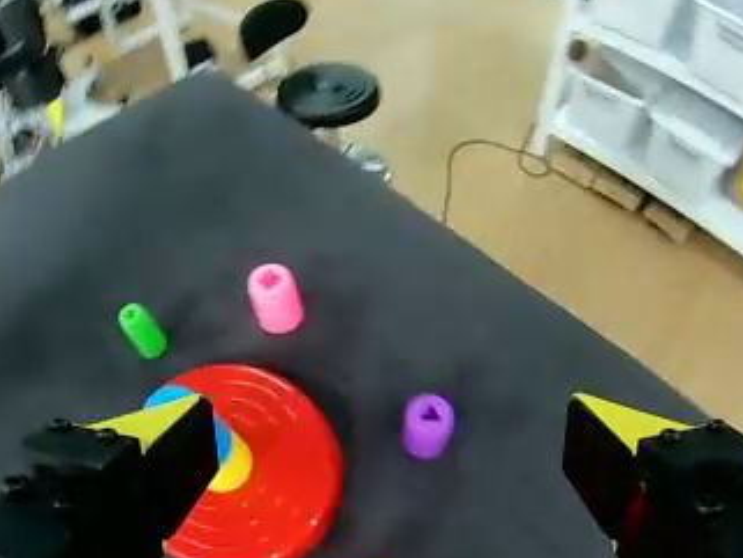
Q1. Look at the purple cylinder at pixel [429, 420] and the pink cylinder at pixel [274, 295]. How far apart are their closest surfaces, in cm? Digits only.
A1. 13.2

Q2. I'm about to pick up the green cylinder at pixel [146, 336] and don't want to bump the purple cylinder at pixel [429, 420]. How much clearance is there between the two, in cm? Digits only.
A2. 21.9

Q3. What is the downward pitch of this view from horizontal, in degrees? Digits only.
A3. 53

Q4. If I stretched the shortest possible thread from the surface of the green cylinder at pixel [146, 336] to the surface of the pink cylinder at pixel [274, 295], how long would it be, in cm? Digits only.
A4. 8.4

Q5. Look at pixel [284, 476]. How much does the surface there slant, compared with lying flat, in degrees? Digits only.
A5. 1

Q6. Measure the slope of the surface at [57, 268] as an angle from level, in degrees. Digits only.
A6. 0

